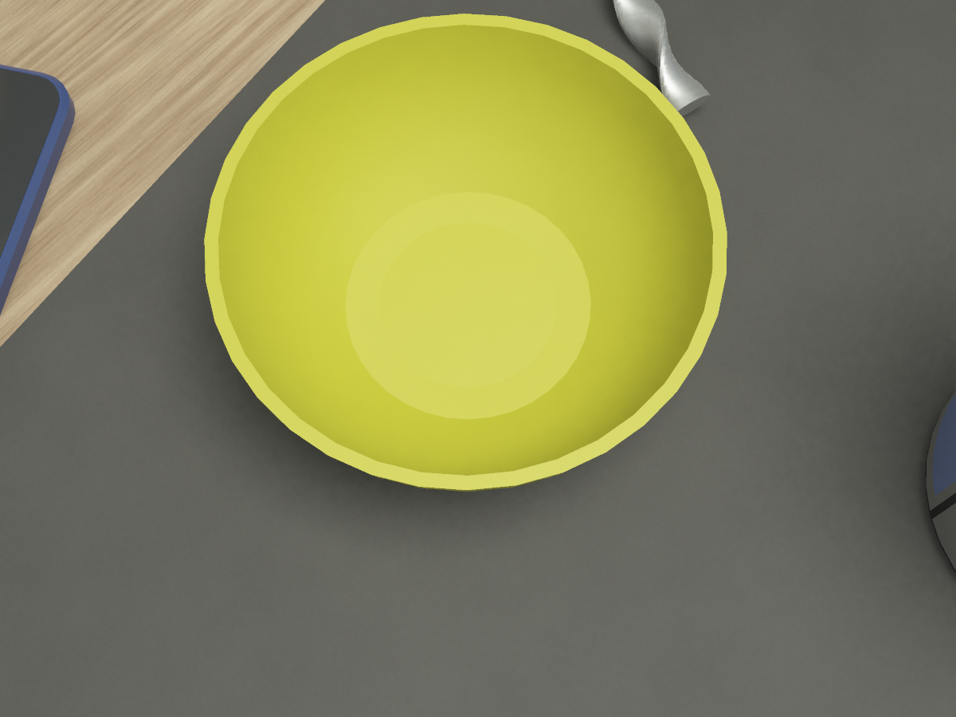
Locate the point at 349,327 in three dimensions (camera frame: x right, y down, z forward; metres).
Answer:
(-0.031, -0.007, 0.310)

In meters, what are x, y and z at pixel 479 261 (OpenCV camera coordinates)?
(0.000, -0.024, 0.316)

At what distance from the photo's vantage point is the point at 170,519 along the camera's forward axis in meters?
0.299

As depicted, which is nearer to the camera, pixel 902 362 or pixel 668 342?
pixel 668 342

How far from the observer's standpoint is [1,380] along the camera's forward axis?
311 millimetres

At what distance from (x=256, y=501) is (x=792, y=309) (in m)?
0.138

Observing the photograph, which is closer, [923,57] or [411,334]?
[411,334]

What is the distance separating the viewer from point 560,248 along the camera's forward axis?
31.7 centimetres

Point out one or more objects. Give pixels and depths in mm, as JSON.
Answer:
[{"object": "bowl", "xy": [465, 252], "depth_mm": 317}]

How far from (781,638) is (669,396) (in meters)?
0.067

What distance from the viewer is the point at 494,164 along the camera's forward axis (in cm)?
31.9

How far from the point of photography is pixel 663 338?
0.944ft

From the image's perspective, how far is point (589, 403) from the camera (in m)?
0.293

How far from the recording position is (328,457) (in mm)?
304

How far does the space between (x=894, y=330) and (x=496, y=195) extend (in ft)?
0.338

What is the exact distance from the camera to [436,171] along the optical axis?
320mm

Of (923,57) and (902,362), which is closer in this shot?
(902,362)

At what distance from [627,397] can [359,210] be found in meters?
0.083
